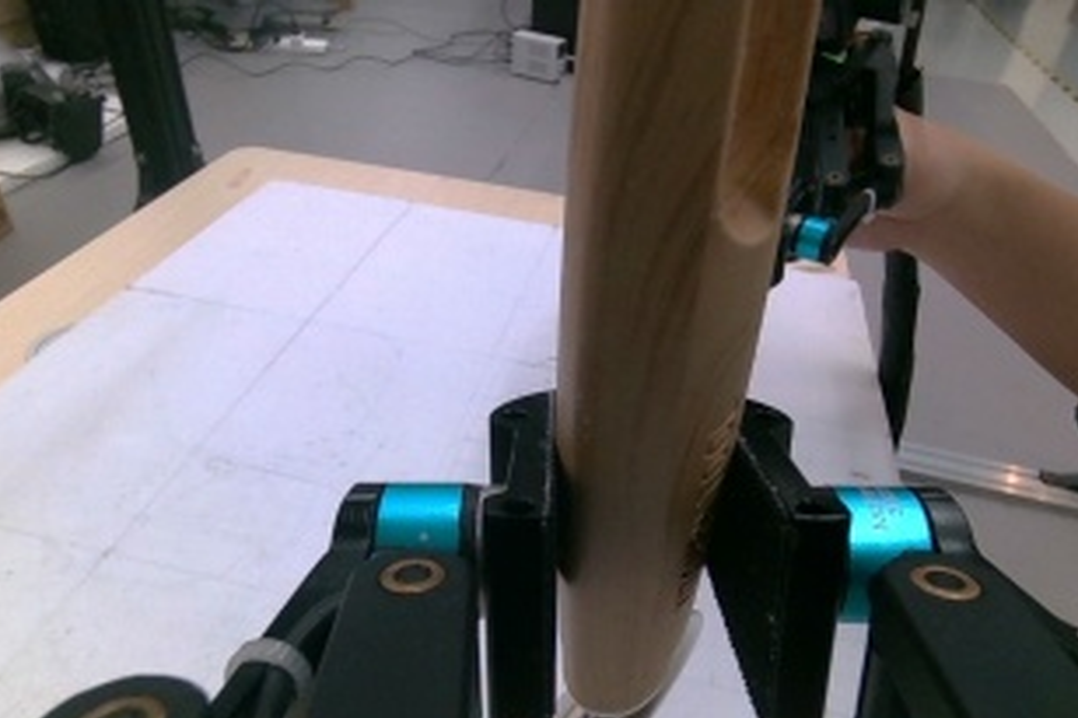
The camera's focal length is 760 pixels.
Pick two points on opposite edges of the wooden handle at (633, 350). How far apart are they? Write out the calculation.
Physical span: about 2.0 cm
Edge pixels: (561, 344), (749, 360)
Apparent span = sqrt((749 - 561)^2 + (360 - 344)^2) = 189 px
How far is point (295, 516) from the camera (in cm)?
36.8
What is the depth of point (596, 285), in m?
0.07
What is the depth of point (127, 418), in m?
0.41
